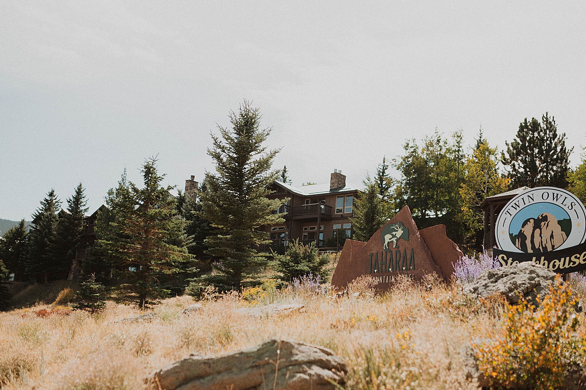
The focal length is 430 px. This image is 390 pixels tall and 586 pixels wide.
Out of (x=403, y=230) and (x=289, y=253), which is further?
(x=289, y=253)

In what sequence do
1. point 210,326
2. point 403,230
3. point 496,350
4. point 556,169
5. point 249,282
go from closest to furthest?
point 496,350 → point 210,326 → point 403,230 → point 249,282 → point 556,169

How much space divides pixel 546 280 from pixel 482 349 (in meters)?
3.05

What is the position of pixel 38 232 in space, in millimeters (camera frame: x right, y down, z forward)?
(-25828, 3784, 43624)

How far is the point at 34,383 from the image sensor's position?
6776 millimetres

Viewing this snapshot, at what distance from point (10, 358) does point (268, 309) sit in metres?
4.92

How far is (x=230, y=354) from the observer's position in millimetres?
5675

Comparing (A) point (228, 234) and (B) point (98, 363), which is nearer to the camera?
(B) point (98, 363)

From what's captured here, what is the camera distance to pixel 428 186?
1497 inches

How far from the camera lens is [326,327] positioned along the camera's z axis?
708cm

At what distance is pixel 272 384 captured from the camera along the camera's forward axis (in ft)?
16.8

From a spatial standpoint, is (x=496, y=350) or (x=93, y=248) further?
(x=93, y=248)

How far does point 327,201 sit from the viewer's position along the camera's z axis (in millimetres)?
45281

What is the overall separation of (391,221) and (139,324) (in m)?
8.47

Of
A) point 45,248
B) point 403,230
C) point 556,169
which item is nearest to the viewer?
point 403,230

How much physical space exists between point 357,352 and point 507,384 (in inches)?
71.2

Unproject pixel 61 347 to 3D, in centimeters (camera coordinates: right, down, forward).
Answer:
(-465, 307, 864)

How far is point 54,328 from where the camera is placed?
10.9m

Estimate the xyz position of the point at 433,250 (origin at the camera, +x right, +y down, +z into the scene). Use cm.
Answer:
(427, 170, 1305)

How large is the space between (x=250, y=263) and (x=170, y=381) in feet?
48.5

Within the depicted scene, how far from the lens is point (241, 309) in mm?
9600

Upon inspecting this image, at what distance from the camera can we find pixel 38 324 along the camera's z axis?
1110cm

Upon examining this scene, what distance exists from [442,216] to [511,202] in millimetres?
25650
